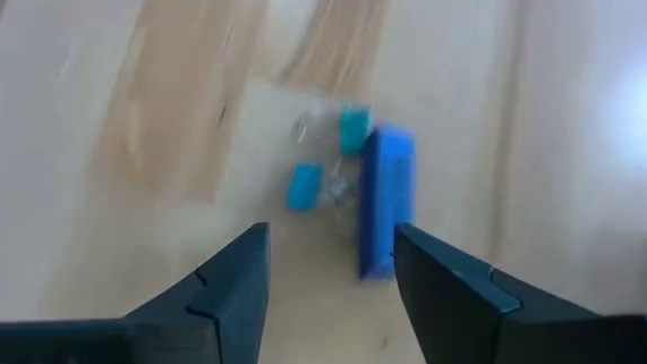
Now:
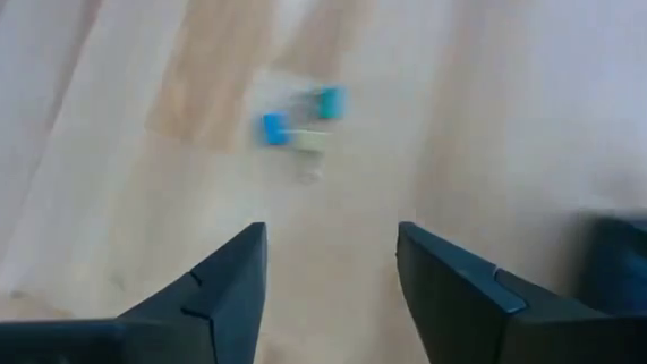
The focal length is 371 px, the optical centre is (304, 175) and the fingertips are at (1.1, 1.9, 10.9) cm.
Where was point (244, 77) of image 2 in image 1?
[230, 92]
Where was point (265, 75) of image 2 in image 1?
[262, 90]
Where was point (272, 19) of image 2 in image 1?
[266, 20]
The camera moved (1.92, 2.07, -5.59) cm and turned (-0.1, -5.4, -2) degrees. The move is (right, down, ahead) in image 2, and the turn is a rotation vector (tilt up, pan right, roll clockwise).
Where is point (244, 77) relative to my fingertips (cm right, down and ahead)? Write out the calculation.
Same point in image 1: (230, 92)
Lens distortion: small
With the camera's turn undone = (230, 92) rotated by (0.1, 5.4, 2) degrees = (269, 91)
Parallax in x = 269 − 244 = 25 px
Pixels from centre = 269 − 304 = -35 px
Depth = (focal length × move right − pixels from centre × move ahead) ÷ parallax = (371 × 1.92 − (-35) × (-5.59)) ÷ 25 = (712.32 − 195.65) ÷ 25 = 516.67 ÷ 25 = 20.7 cm
Right of the camera = (x − centre x) × depth ÷ focal length = (244 − 304) × 20.7 ÷ 371 = -3.3 cm
Down from the camera = (y − centre y) × depth ÷ focal length = (77 − 175) × 20.7 ÷ 371 = -5.5 cm
Offset = (right, down, depth) − fingertips = (-3.3, -5.5, 20.7) − (1.1, 1.9, 10.9) = (-4.4, -7.4, 9.8) cm
Is that point where the fingertips would close? no
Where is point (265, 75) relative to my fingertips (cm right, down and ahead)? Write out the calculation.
Same point in image 1: (262, 90)
Lens distortion: small
With the camera's turn undone = (262, 90) rotated by (0.1, 5.4, 2) degrees = (300, 89)
Parallax in x = 300 − 265 = 35 px
Pixels from centre = 300 − 304 = -4 px
Depth = (focal length × move right − pixels from centre × move ahead) ÷ parallax = (371 × 1.92 − (-4) × (-5.59)) ÷ 35 = (712.32 − 22.36) ÷ 35 = 689.96 ÷ 35 = 19.7 cm
Right of the camera = (x − centre x) × depth ÷ focal length = (265 − 304) × 19.7 ÷ 371 = -2.1 cm
Down from the camera = (y − centre y) × depth ÷ focal length = (75 − 175) × 19.7 ÷ 371 = -5.3 cm
Offset = (right, down, depth) − fingertips = (-2.1, -5.3, 19.7) − (1.1, 1.9, 10.9) = (-3.2, -7.2, 8.8) cm
Is that point where the fingertips would close? no
